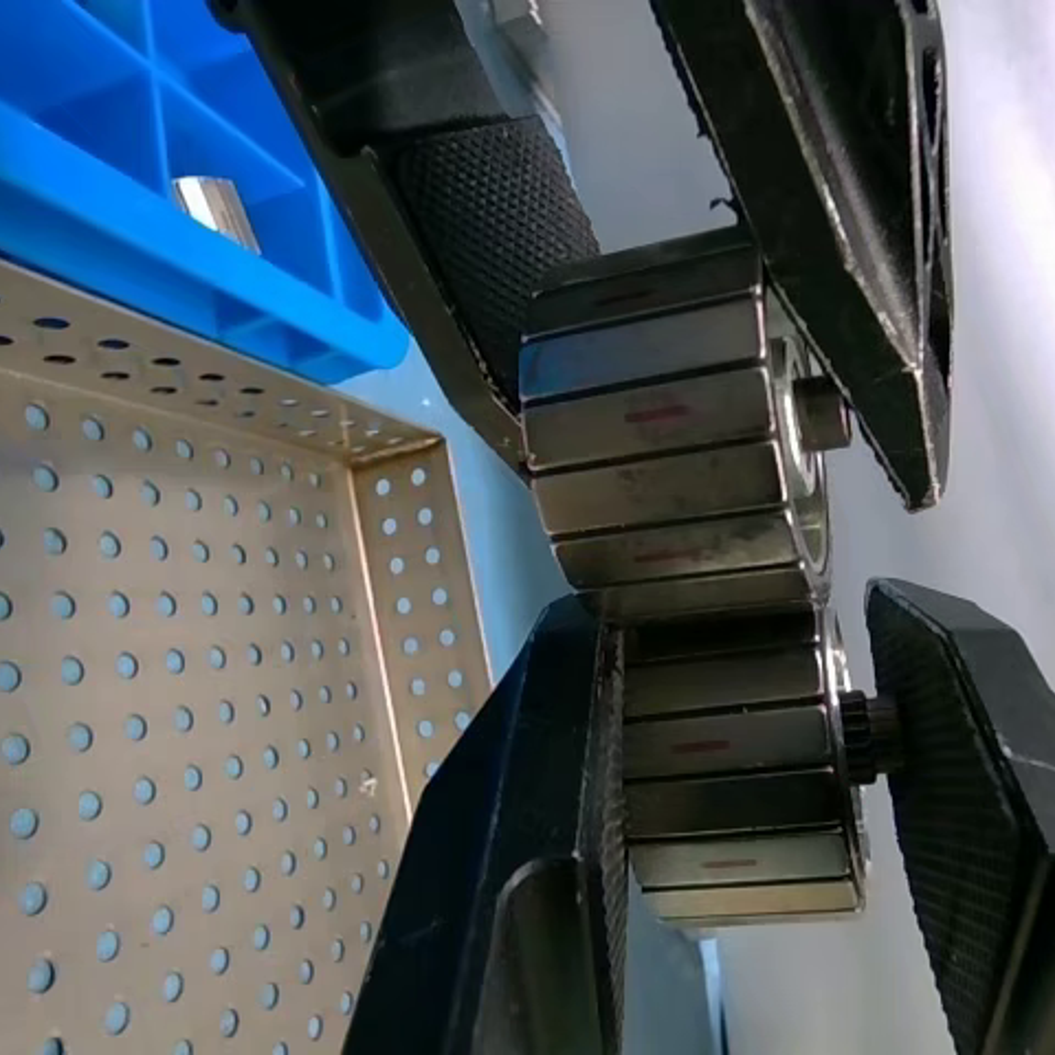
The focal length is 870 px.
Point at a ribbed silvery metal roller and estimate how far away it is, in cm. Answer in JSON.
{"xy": [682, 418], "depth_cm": 7.5}
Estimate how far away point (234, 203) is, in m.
0.254
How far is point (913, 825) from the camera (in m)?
0.085
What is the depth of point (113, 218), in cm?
16.6
